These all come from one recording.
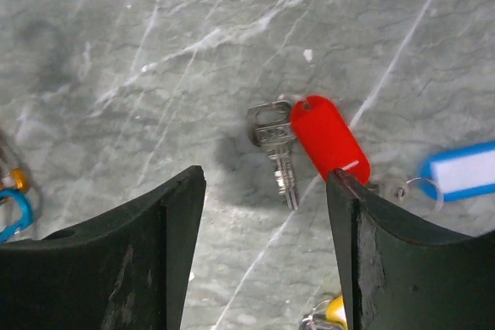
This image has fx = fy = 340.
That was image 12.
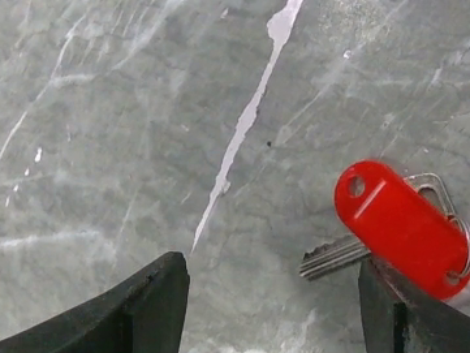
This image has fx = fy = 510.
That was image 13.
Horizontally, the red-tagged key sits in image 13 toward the right.
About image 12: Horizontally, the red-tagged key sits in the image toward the right.
